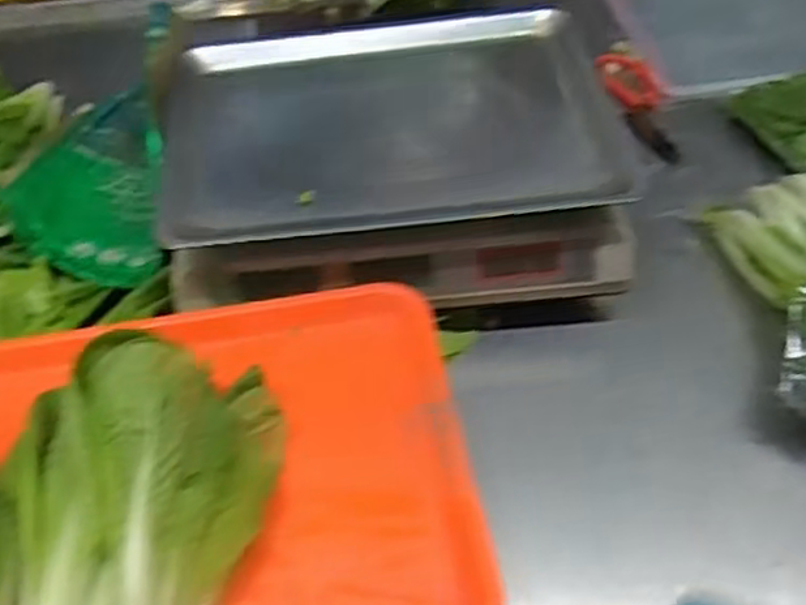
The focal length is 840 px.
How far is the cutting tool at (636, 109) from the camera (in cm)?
80.8
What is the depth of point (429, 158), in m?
0.638
